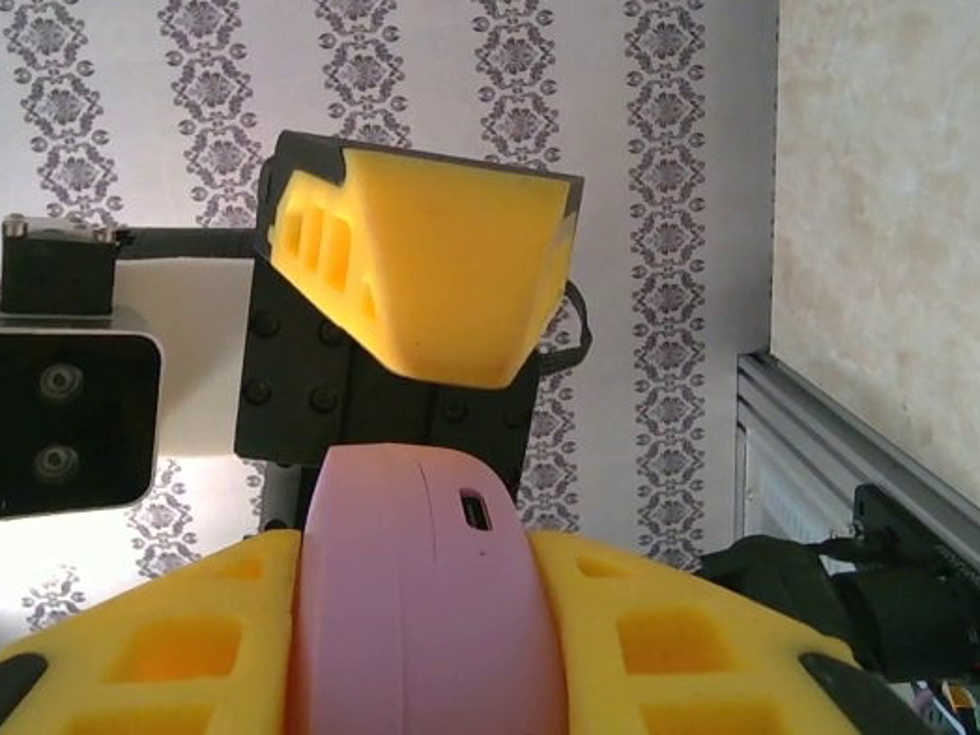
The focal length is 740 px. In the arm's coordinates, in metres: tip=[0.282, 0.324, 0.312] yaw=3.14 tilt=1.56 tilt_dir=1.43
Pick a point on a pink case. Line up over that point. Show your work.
Pink case: pixel (427, 636)
Going straight down, the gripper lands: right of the image
Gap right in the image ~ -0.011 m
Gap up in the image ~ 0.023 m
Image right, in the arm's axes = (cos(yaw), sin(yaw)) = (cos(3.14), sin(3.14)) = (-1.000, 0.002)
Image up, in the arm's axes = (-sin(yaw), cos(yaw)) = (-0.002, -1.000)
Move = gap right * image right + gap up * image up = -0.011 * (-1.000, 0.002) + 0.023 * (-0.002, -1.000) = (0.011, -0.023) m
Target = tip + move = (0.282, 0.324) + (0.011, -0.023) = (0.293, 0.301) m
Length of the move = sqrt(0.011**2 + (-0.023)**2) = 0.025 m
Lined up before moving (within 0.02 m)? 0.025 >= 0.02, so no
